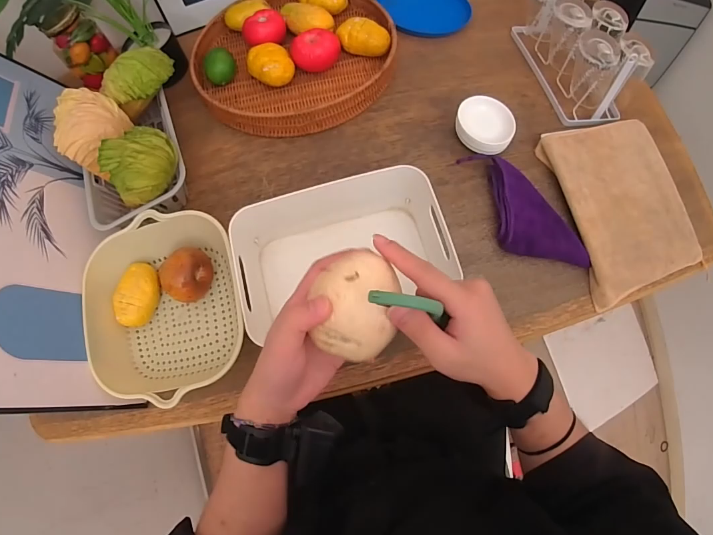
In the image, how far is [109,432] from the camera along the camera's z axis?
1.621ft

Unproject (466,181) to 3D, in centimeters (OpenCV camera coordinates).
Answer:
(16.3, -12.6, 58.3)

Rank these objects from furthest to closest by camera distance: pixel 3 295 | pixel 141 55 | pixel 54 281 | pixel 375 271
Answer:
pixel 141 55, pixel 54 281, pixel 3 295, pixel 375 271

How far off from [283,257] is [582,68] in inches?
22.45

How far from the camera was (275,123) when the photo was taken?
575mm

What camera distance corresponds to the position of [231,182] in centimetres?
59.4

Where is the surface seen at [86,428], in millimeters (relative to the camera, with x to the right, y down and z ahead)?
(-409, 246, 495)

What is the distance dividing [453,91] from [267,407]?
0.567 metres

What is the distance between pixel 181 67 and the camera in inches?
25.34

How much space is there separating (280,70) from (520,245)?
441mm

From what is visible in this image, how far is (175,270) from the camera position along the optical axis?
482 millimetres

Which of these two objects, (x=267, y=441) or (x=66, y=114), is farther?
(x=66, y=114)

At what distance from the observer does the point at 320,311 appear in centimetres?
28.0

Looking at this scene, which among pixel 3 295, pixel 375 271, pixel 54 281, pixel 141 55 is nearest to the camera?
pixel 375 271

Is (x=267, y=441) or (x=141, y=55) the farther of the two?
(x=141, y=55)

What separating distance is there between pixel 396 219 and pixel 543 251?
0.215m

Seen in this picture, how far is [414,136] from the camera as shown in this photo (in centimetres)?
61.1

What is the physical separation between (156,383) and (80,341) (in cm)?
12.2

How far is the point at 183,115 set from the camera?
0.641 meters

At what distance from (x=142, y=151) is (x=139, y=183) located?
4.2cm

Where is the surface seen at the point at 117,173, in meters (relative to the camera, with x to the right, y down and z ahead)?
(-0.291, -0.120, 0.436)

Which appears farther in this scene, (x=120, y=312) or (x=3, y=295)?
(x=120, y=312)

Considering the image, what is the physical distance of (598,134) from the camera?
0.580m
